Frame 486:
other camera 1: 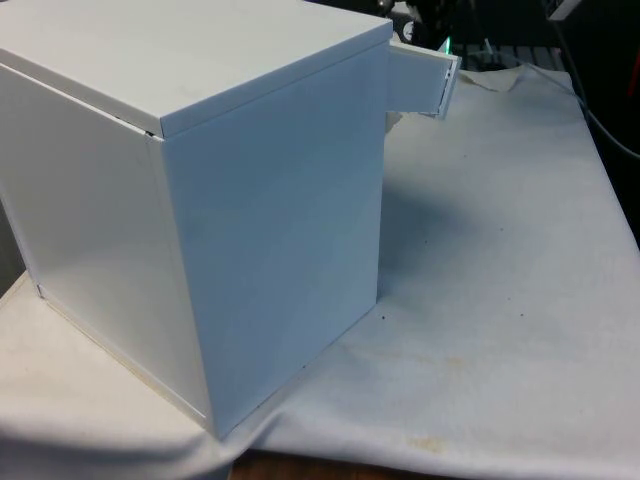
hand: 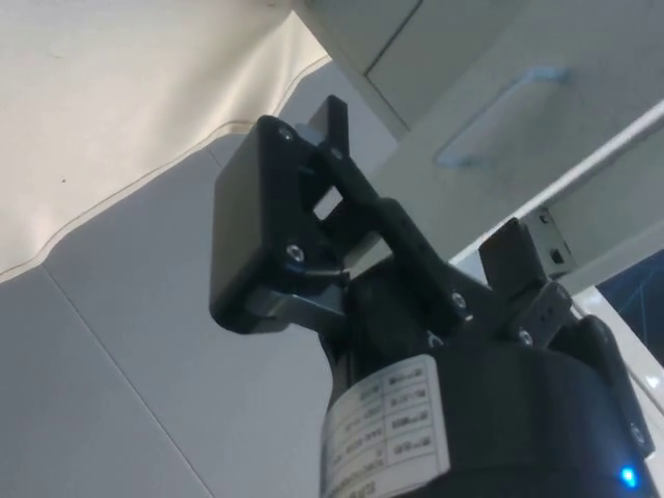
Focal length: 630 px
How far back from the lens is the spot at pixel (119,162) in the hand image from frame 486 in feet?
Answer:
About 2.0 feet
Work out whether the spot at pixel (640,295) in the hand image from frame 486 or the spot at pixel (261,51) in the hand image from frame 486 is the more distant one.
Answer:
The spot at pixel (640,295) in the hand image from frame 486
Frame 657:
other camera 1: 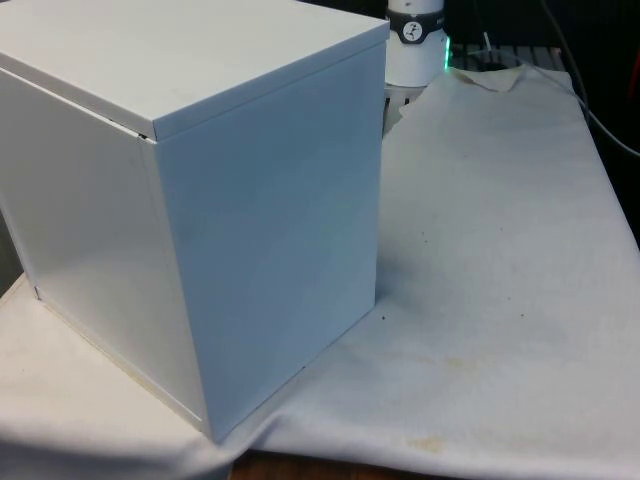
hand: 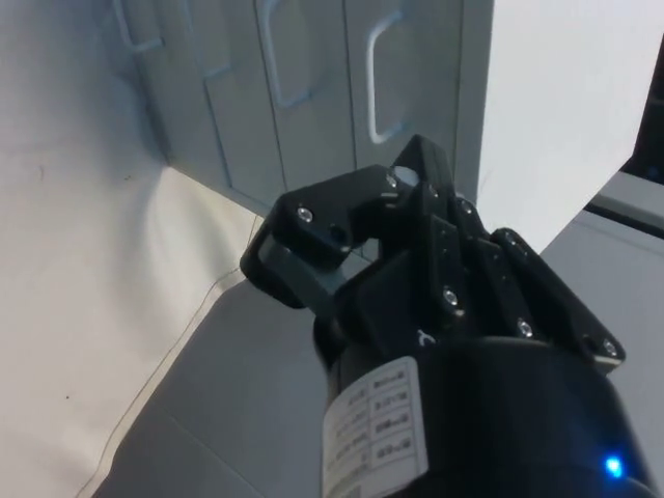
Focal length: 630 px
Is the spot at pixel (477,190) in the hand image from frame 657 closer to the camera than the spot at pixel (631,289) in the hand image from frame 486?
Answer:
Yes
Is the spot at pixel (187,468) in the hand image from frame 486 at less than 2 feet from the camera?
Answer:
No
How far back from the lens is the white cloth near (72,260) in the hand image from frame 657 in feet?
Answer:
About 1.9 feet
